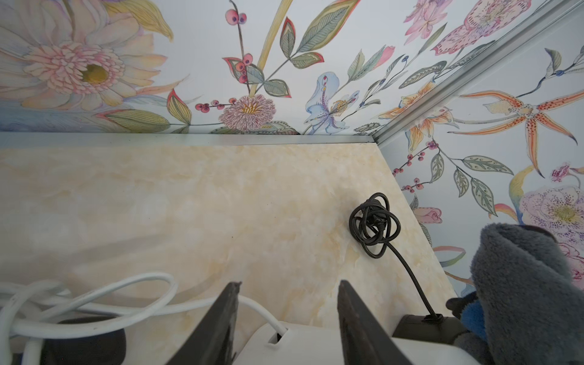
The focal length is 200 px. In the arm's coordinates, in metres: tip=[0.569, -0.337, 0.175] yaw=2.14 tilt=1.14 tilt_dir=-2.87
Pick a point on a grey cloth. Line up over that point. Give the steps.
Grey cloth: pixel (532, 302)
Where the gripper would land: (204, 309)
Error right in the picture ≈ 0.114 m
Error up in the picture ≈ -0.003 m
Picture right, in the arm's axes = (cos(yaw), sin(yaw)) = (cos(2.14), sin(2.14)) = (-0.539, 0.842)
Picture up, in the arm's axes = (-sin(yaw), cos(yaw)) = (-0.842, -0.539)
Move = error right × picture right + error up × picture up = 0.114 × (-0.539, 0.842) + (-0.003) × (-0.842, -0.539) = (-0.059, 0.098) m
New position = tip + move = (0.569, -0.337) + (-0.059, 0.098) = (0.510, -0.239) m
Length of the move = √((-0.059)² + 0.098²) = 0.114 m
Lined up already (within 0.02 m)? 0.114 ≥ 0.02, so no
